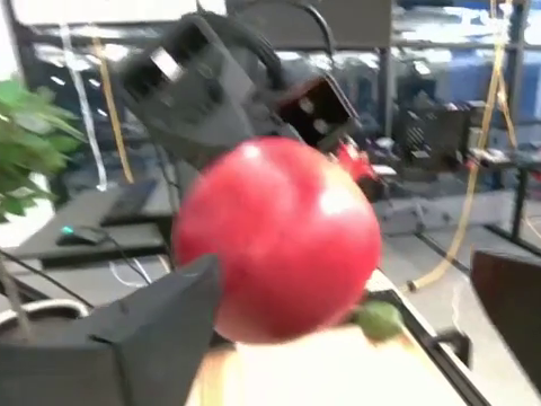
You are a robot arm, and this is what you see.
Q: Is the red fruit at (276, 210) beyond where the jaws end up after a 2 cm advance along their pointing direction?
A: yes
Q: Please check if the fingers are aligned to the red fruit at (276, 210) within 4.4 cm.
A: yes
